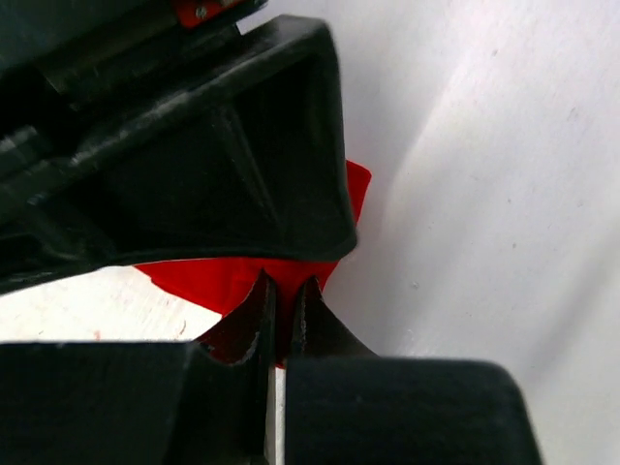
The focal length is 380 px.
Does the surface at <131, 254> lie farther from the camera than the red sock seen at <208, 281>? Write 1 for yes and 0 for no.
0

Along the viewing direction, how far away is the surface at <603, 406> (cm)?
That's 15.4 cm.

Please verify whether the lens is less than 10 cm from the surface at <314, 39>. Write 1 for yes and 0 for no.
1

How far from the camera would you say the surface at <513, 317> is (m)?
The camera is 0.159 m from the surface at <513, 317>.

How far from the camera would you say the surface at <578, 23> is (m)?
Maybe 0.163 m.

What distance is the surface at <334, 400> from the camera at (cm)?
That's 3.1 cm.

